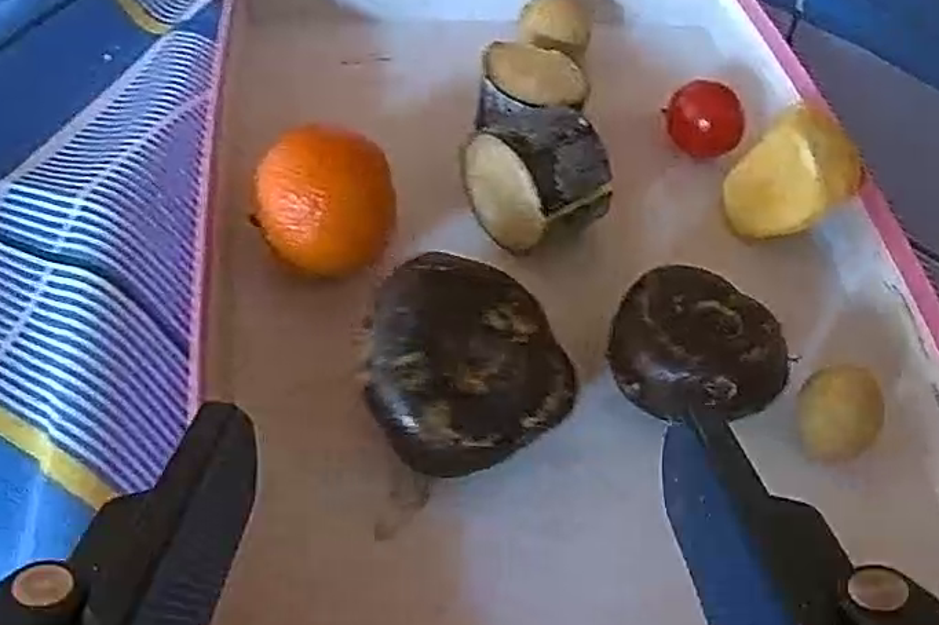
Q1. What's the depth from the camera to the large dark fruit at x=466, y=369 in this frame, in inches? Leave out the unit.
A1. 7.1

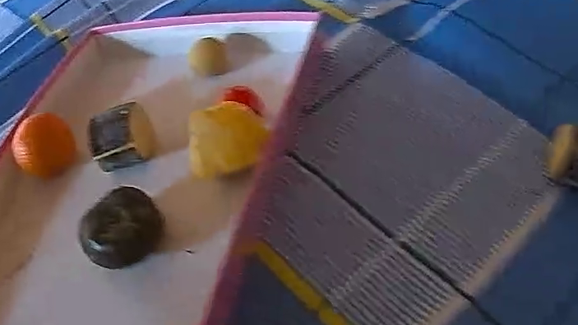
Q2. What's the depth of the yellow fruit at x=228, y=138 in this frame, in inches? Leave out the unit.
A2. 8.9

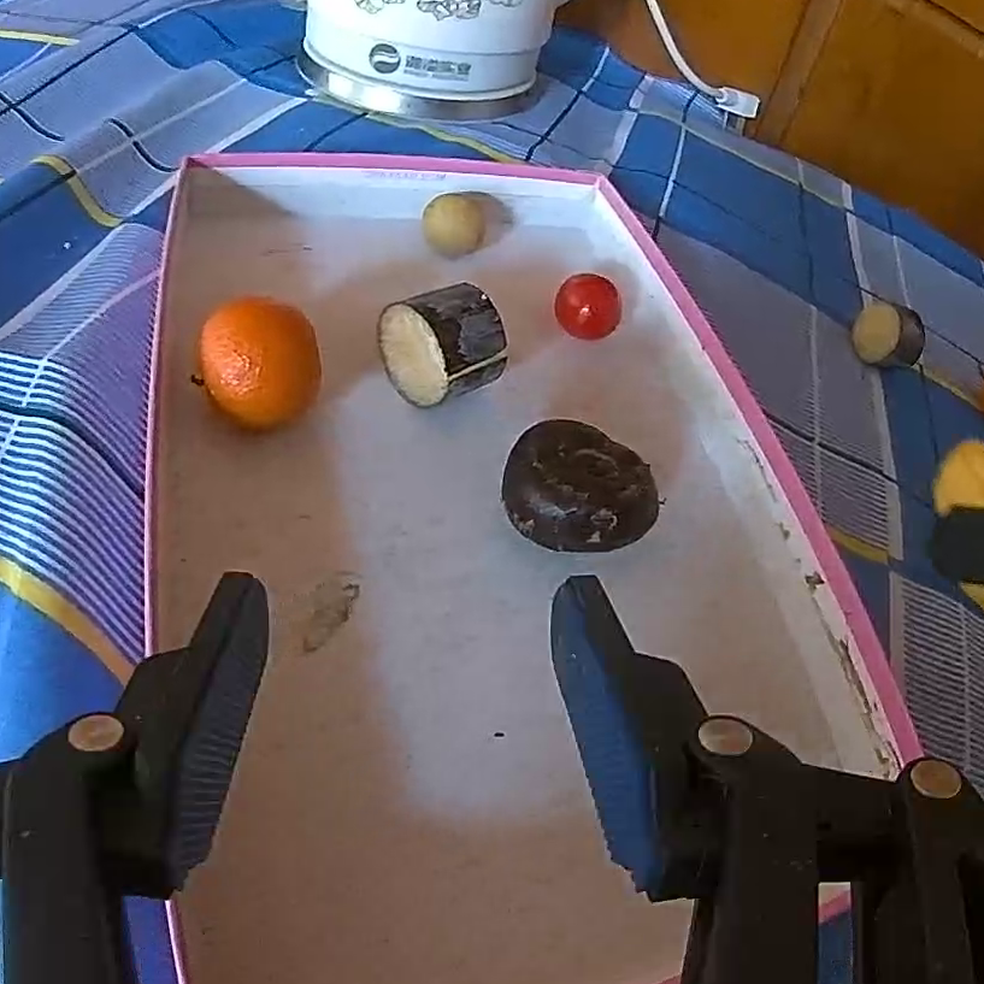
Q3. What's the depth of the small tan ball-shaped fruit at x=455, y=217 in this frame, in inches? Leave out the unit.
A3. 11.6

